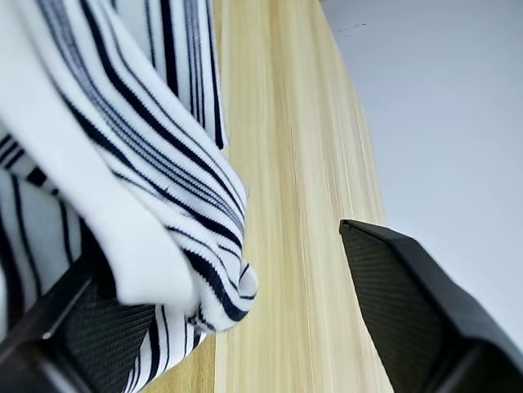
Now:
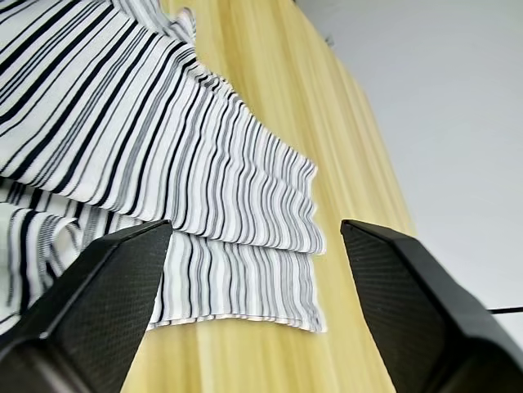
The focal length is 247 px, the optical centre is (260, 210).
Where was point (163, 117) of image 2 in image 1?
hidden
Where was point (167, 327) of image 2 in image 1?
out of view
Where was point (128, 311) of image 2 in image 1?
on the gripper
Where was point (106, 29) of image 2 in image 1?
out of view
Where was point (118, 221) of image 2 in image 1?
hidden
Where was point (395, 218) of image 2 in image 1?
hidden
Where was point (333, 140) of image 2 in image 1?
[343, 169]
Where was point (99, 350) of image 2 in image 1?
on the gripper
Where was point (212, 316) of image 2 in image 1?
out of view
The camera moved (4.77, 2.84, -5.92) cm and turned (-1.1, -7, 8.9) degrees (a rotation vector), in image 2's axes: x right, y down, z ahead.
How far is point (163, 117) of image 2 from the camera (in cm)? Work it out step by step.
Same point in image 1: hidden, so can't triangulate
Depth by eye ≈ 20.6 cm
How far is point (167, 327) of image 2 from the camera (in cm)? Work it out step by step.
Same point in image 1: out of view, so can't triangulate
Depth by eye ≈ 15.5 cm
